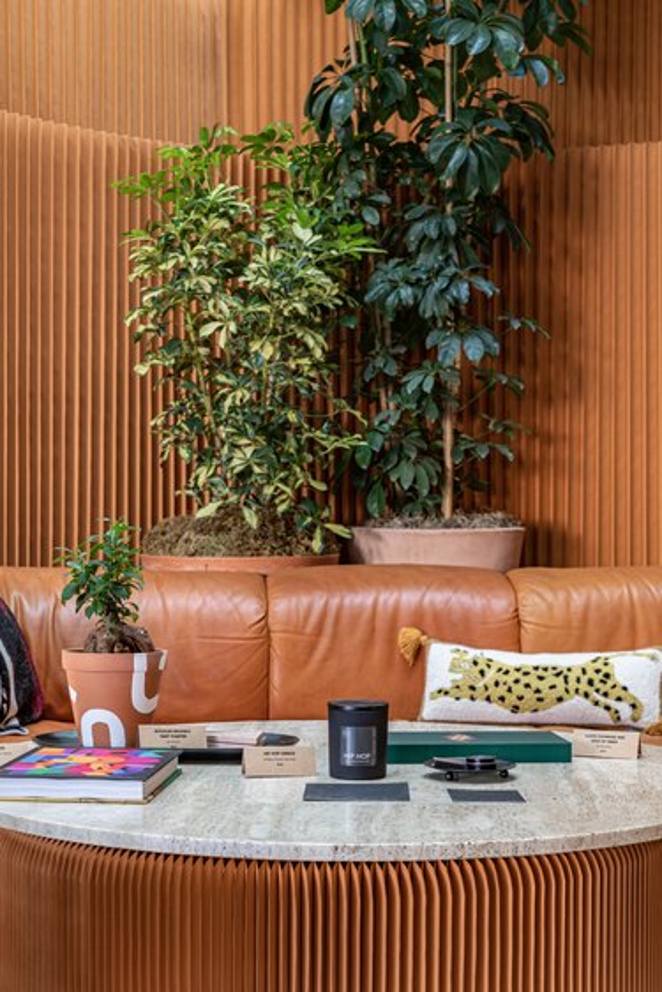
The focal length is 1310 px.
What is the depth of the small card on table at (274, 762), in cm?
185.9
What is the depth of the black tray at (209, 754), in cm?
197.3
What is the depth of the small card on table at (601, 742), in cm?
205.7
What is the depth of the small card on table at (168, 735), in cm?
203.3
